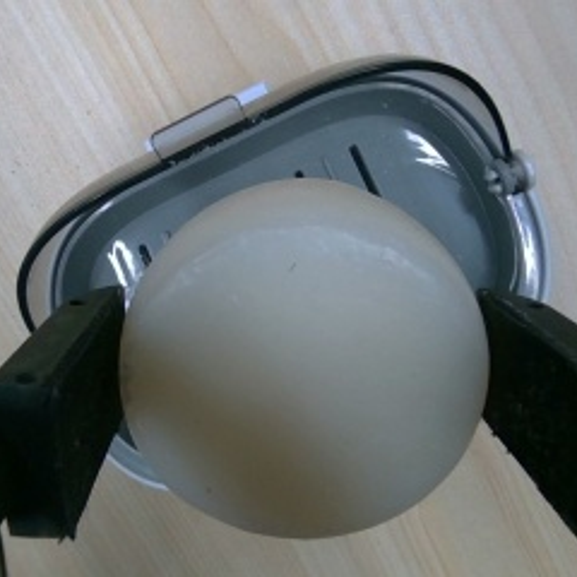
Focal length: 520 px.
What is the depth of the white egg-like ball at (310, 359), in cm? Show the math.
Real size: about 5.7 cm
Endpoints: (121, 359), (486, 359)
Size in pixels = 486 - 121 = 365 px
Distance from the camera = focal length * real size / size in pixels = 520 * 5.7 / 365 = 8.1 cm
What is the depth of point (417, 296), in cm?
7.5
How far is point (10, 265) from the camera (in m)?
0.185
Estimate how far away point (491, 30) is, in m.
0.163
